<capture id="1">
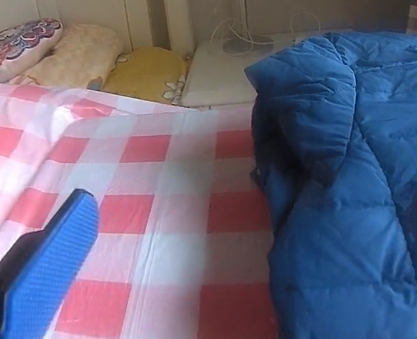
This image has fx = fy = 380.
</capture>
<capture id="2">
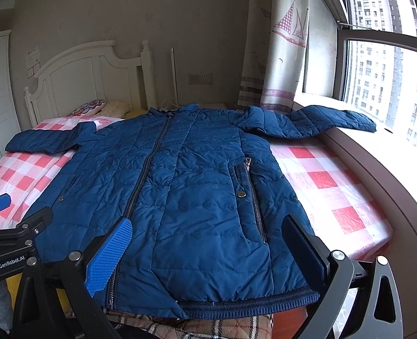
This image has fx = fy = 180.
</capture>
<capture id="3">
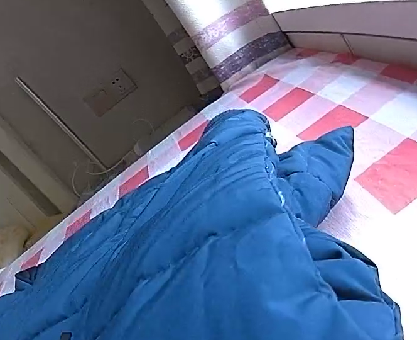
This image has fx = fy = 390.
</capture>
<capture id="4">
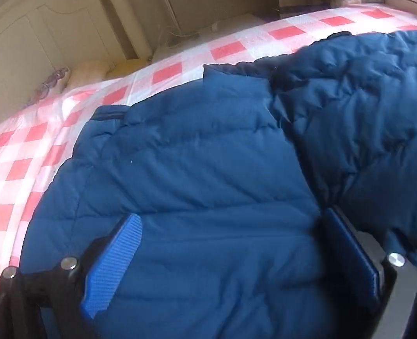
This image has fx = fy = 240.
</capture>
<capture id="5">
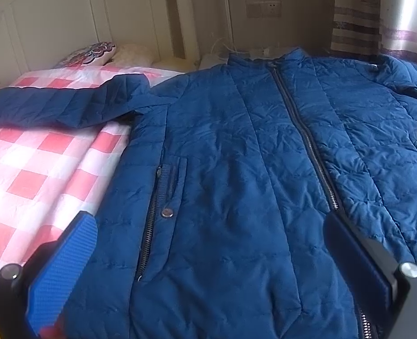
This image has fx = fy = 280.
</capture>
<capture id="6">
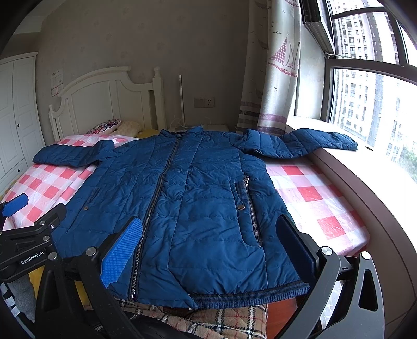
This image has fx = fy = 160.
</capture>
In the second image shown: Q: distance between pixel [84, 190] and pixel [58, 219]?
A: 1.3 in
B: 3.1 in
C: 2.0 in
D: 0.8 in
B
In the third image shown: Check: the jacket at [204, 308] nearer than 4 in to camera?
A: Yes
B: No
A
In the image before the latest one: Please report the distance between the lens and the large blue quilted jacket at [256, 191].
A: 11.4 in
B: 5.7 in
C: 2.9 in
A
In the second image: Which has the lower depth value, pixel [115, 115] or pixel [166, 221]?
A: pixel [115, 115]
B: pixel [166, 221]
B
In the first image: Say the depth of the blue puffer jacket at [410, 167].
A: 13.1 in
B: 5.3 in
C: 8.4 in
C
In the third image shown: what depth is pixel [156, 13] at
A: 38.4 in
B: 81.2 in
A
